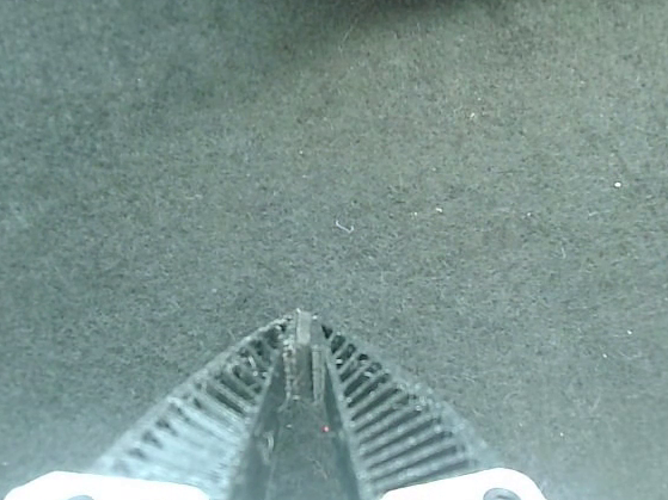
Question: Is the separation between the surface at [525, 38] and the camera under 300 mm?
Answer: yes

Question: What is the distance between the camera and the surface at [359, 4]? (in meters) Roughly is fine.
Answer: I'd estimate 0.16 m.

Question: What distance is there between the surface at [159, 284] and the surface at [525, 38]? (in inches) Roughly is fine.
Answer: Just about 5 in.

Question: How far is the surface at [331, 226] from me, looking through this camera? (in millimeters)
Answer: Approximately 153 mm.

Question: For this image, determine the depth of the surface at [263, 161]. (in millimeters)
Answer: It's about 155 mm away.

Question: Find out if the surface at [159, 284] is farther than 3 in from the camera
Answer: yes

